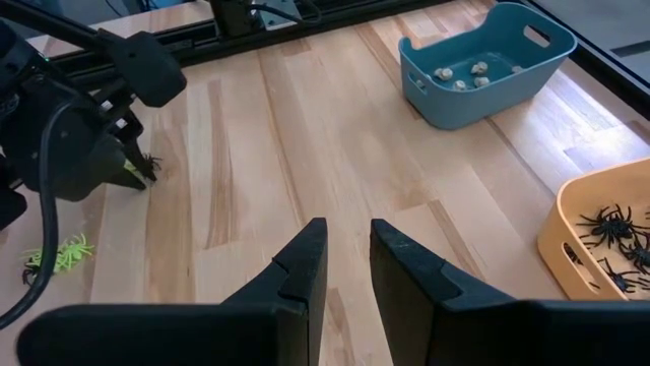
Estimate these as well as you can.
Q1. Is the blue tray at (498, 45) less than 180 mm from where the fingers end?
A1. no

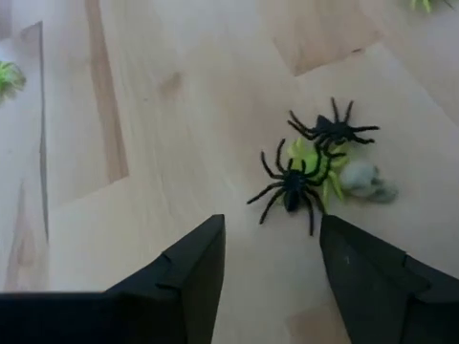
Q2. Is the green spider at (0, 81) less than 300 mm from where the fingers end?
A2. yes

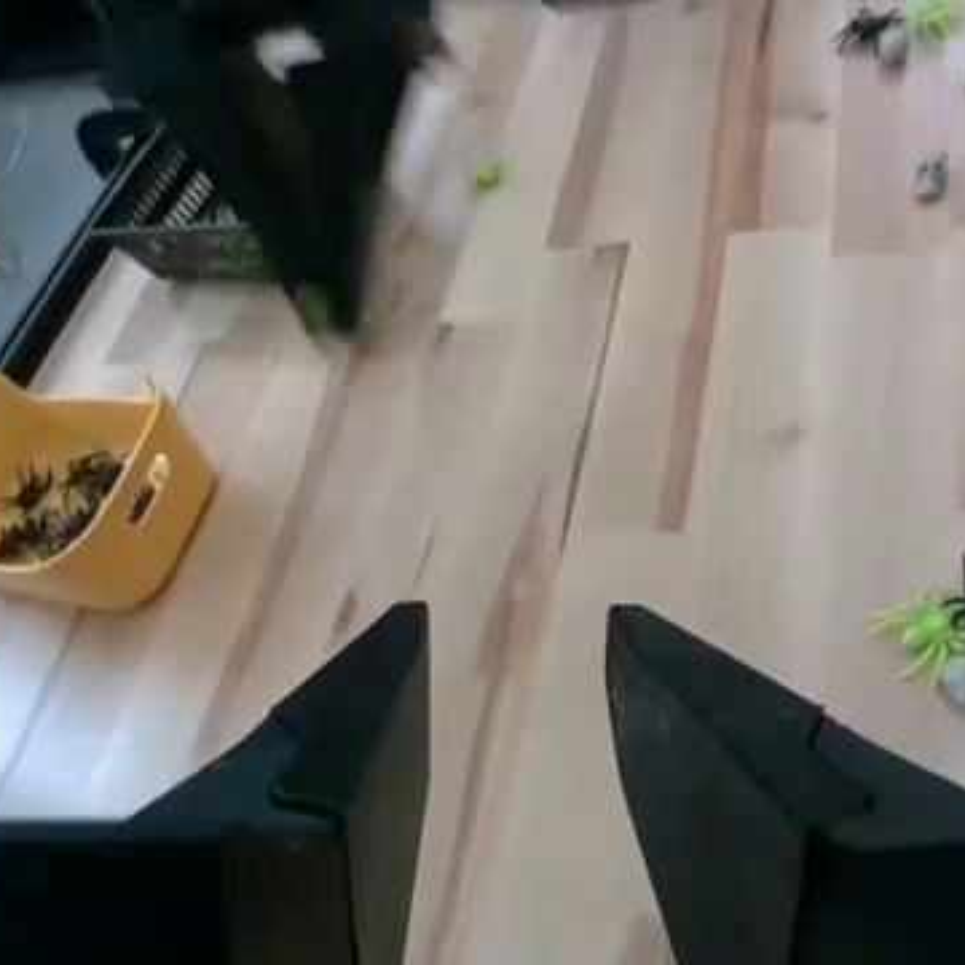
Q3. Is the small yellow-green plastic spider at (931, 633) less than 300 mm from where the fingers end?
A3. yes

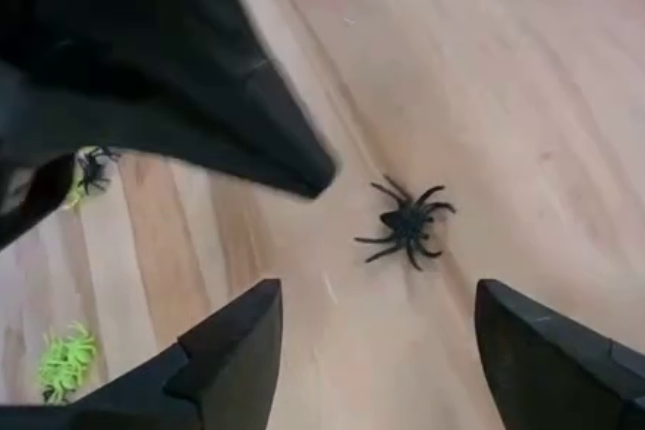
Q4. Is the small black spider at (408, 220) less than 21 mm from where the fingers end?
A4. no

